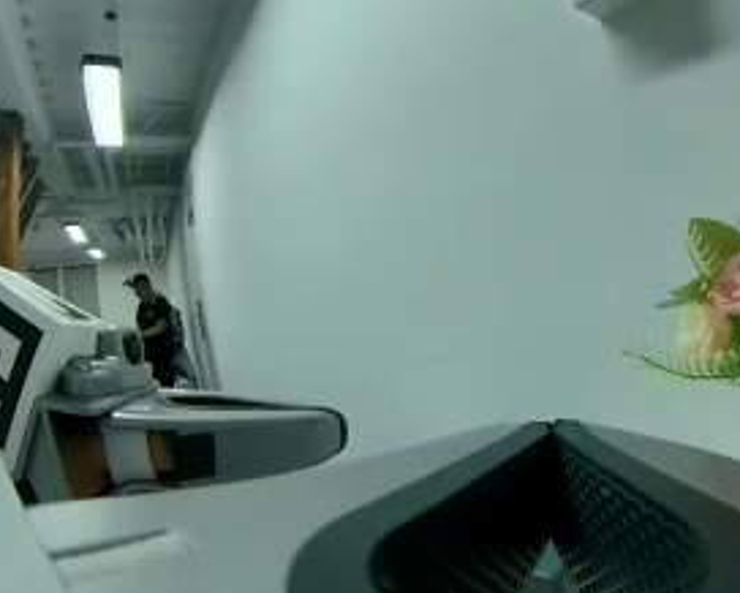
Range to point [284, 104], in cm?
112.9 centimeters
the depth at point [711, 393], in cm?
26.2 centimeters
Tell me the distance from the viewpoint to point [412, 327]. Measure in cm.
67.1 centimeters
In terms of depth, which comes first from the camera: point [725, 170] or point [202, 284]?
point [725, 170]
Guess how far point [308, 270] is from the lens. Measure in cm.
105.9 centimeters
